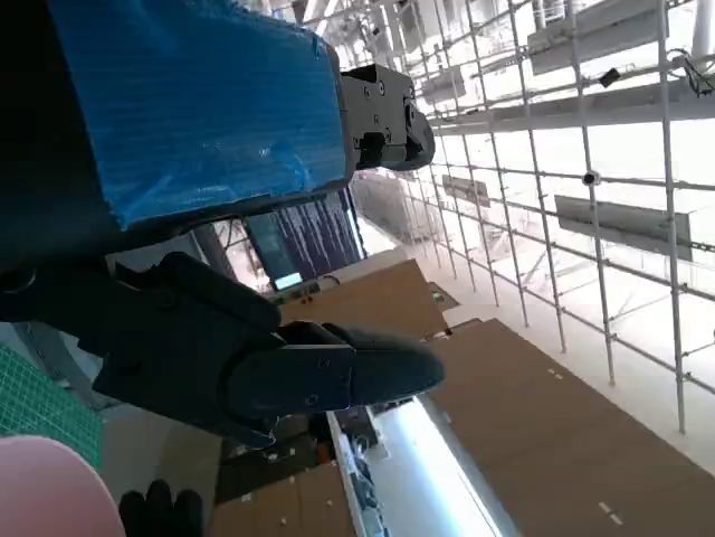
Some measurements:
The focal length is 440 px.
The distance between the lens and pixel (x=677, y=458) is 2.2 m.
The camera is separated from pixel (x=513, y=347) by 3.3 m.
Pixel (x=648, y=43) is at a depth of 2.3 m.
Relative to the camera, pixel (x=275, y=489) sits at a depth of 2.8 m.
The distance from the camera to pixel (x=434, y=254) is 5.6 m.
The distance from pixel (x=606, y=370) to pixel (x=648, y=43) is 2.1 m.
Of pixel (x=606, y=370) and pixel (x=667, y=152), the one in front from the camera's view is pixel (x=667, y=152).
